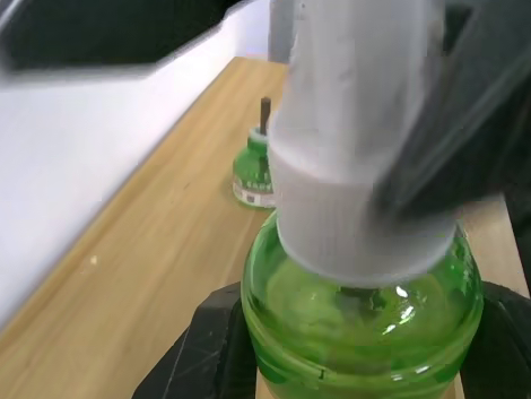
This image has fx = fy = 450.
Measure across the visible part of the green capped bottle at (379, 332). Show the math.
Actual span: about 3.8 cm
Endpoints: (245, 318), (471, 342)
Span in the image = sqrt((471 - 245)^2 + (342 - 318)^2) = 227 px
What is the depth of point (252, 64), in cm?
49.5
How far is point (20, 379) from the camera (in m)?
0.196
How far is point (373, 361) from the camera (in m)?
0.067
